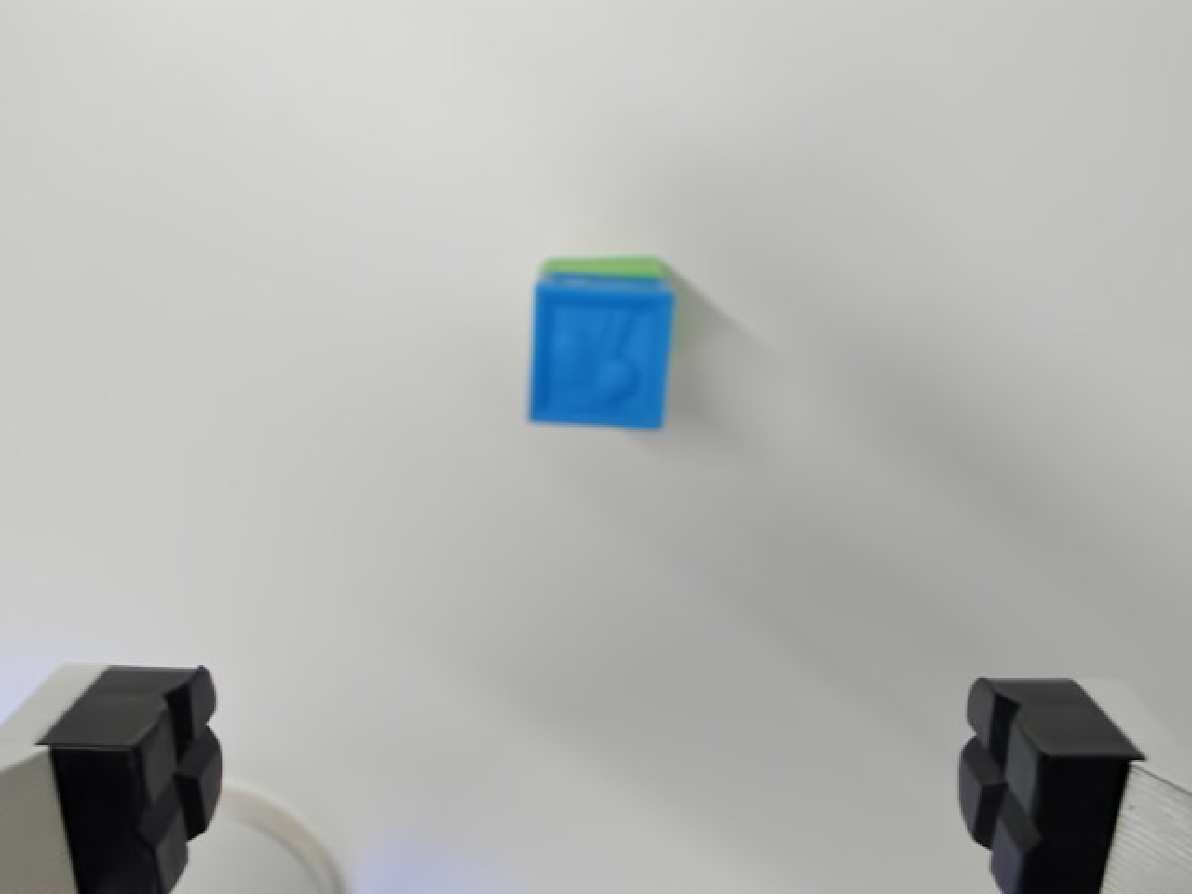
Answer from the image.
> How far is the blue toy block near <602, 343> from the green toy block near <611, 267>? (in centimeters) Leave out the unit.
8
